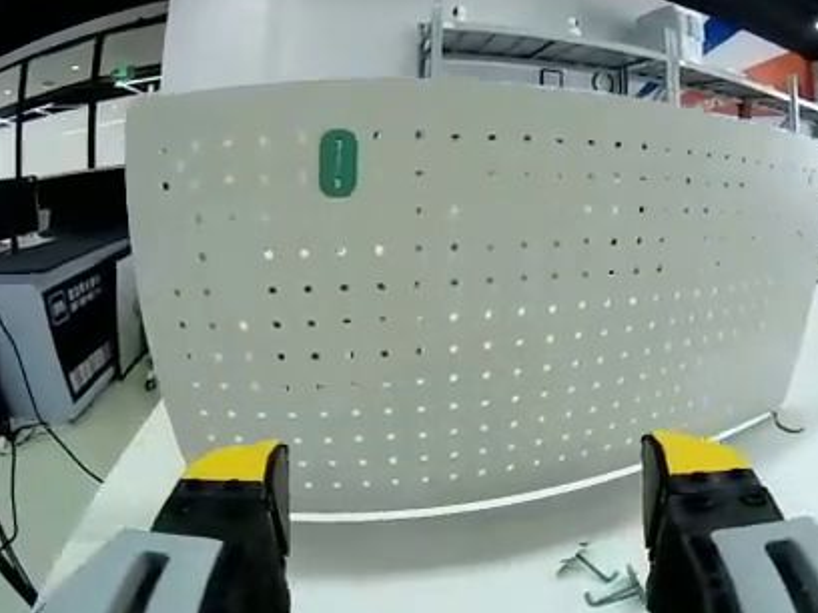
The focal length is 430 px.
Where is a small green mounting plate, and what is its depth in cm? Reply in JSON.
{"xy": [335, 163], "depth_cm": 26.8}
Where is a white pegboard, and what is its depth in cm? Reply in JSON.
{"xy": [488, 297], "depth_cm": 30.8}
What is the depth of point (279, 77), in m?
2.376
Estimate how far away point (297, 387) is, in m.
0.292
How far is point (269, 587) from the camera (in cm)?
5.4
